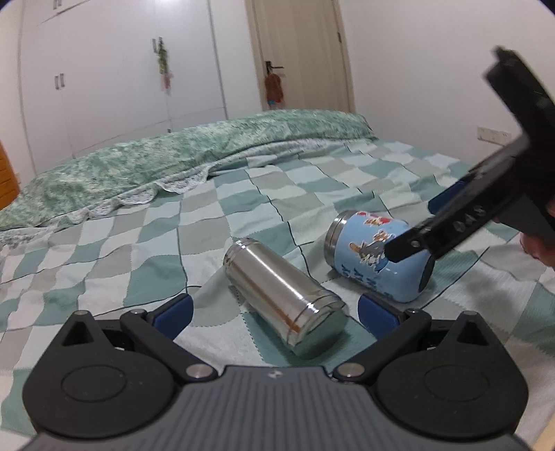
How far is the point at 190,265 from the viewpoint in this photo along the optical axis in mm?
363

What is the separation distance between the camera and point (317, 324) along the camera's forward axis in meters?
0.20

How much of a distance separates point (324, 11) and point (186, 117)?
1.56 meters

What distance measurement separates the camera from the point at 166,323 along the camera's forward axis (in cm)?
10.8

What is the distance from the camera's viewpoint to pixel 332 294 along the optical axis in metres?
0.21

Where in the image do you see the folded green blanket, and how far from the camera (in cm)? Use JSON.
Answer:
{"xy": [180, 156], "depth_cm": 80.6}

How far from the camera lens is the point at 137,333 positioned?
7.5cm

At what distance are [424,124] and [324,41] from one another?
3.708 ft

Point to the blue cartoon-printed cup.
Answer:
(378, 257)

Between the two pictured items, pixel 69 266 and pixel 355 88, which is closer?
pixel 69 266

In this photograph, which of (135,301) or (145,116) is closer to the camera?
(135,301)

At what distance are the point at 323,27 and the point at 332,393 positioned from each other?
252.1cm

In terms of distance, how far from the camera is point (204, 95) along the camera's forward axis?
1699mm

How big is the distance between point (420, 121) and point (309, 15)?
1311 mm

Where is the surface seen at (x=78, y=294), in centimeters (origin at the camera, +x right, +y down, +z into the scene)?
(-32.8, 10.3, 32.6)

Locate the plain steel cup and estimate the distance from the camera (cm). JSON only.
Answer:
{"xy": [284, 298], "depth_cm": 21.1}

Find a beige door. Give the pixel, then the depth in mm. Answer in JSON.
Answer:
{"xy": [298, 52], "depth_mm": 1786}

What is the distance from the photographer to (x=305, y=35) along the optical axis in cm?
173.2

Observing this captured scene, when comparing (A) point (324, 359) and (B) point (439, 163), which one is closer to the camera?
(A) point (324, 359)

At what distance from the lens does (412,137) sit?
171.1cm

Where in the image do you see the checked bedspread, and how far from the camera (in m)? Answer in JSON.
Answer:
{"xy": [167, 229], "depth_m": 0.493}

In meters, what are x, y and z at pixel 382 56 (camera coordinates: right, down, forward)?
(0.845, -1.404, 1.611)
